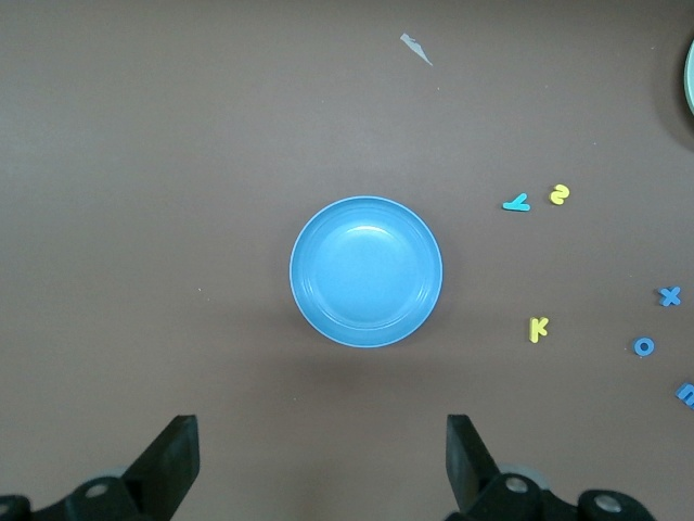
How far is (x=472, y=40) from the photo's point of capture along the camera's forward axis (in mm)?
531

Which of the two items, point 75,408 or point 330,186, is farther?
point 75,408

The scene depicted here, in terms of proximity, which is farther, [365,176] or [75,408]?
[75,408]

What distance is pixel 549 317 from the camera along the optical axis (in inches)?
22.19

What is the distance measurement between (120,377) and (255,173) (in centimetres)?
35.0

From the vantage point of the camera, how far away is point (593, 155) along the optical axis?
0.54 m

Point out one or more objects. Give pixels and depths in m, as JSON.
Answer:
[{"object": "blue plate", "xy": [365, 272], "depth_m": 0.561}]

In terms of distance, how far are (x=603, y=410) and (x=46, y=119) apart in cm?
85.8

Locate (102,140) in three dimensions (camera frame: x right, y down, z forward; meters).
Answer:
(-0.336, -0.169, 0.564)

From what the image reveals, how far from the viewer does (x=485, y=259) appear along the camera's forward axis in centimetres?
56.0

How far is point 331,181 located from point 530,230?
0.891 feet

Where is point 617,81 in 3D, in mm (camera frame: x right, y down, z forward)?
(339, -233, 529)

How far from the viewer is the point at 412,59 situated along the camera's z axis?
53.7cm

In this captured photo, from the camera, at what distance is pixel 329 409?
590 millimetres

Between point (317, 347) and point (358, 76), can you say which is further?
point (317, 347)

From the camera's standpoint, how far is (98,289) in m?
0.59

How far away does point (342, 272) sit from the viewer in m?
0.56

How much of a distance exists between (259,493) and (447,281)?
0.41m
